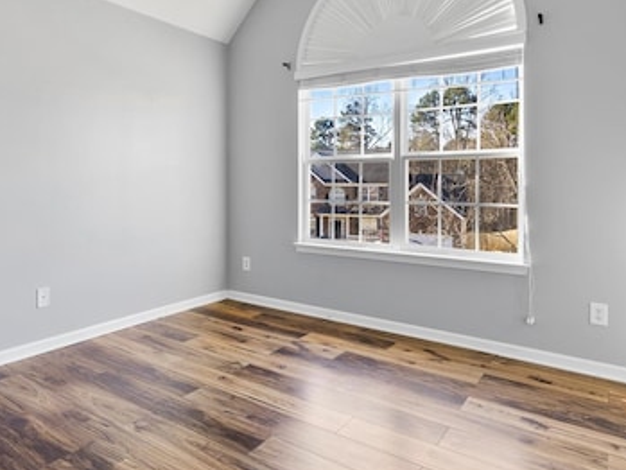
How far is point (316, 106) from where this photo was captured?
12.6ft

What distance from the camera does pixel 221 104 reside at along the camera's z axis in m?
4.11

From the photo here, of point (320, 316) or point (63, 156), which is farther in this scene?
point (320, 316)

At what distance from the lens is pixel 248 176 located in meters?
4.13

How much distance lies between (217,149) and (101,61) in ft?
4.31

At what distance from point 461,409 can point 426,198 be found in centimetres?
149

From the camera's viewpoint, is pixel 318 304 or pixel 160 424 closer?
pixel 160 424

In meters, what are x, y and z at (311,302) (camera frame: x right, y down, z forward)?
(-0.04, 0.52, 3.89)

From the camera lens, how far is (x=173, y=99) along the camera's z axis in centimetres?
365

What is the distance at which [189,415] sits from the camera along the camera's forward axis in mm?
2255

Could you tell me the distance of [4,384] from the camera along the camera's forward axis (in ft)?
8.00

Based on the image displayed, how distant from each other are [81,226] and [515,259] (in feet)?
9.27

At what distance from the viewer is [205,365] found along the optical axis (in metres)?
2.84

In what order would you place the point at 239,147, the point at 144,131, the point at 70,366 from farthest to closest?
the point at 239,147 > the point at 144,131 > the point at 70,366

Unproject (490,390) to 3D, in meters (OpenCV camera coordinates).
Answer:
(0.89, 0.78, 2.68)

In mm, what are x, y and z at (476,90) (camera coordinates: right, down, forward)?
(1045, -962, 3198)

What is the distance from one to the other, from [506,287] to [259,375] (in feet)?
5.28

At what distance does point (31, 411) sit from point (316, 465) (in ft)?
4.50

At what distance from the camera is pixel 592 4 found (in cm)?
274

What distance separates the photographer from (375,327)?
3.62 meters

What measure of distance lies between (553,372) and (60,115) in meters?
3.36

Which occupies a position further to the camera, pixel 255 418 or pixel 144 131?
pixel 144 131

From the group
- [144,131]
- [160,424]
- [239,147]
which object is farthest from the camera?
[239,147]
